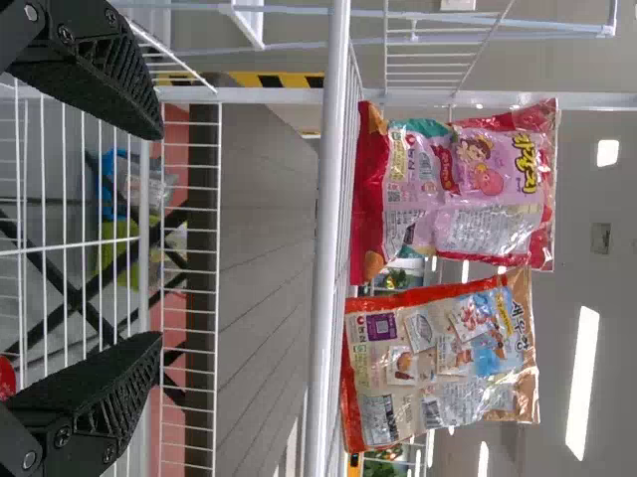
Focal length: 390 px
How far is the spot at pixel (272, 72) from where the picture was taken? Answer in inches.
~59.5 inches
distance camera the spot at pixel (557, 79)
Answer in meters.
~1.326 meters
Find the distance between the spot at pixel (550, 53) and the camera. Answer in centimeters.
~131.9 centimeters
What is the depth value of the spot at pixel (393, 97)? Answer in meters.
~0.438 meters
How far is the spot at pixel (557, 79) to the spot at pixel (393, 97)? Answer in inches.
~47.8 inches
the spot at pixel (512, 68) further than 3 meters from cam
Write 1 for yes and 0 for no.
0
